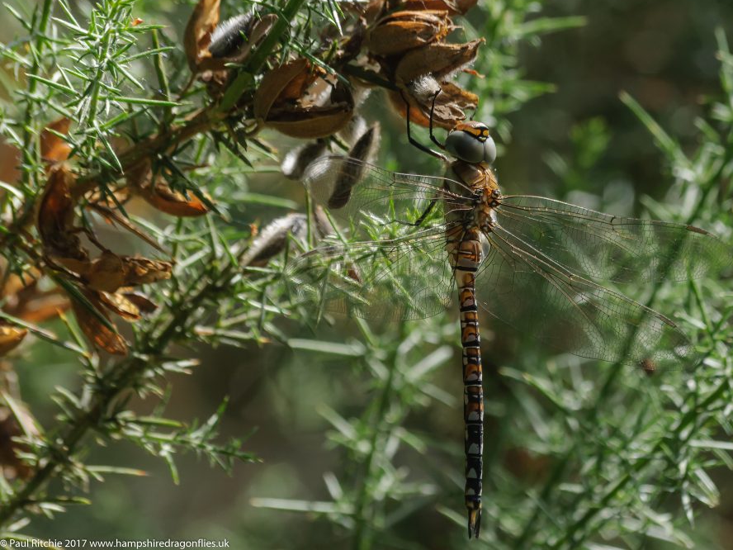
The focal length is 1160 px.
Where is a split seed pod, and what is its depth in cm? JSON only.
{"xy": [303, 101], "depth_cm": 16.2}
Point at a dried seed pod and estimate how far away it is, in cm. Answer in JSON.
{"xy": [59, 218], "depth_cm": 16.1}
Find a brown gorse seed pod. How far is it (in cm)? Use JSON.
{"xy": [354, 167], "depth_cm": 17.6}
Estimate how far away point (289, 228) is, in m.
0.180
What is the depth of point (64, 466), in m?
0.172
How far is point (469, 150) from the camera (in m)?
0.211
